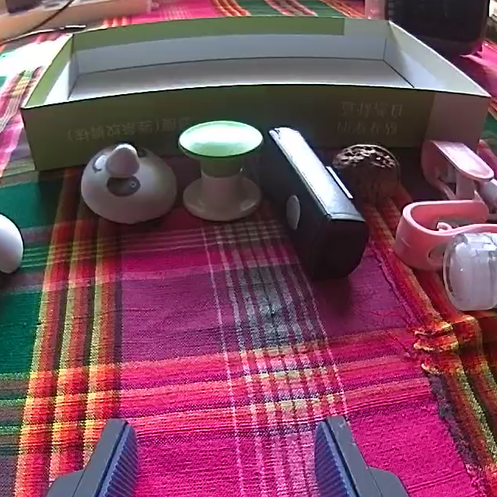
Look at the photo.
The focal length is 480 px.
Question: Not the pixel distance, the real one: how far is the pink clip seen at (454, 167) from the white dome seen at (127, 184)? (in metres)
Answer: 0.14

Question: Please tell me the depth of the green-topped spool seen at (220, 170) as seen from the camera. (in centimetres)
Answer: 18

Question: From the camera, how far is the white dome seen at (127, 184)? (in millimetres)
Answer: 182

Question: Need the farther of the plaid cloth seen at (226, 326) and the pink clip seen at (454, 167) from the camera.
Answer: pink clip

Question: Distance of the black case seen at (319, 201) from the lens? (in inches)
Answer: 6

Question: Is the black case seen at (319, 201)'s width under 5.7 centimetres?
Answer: yes

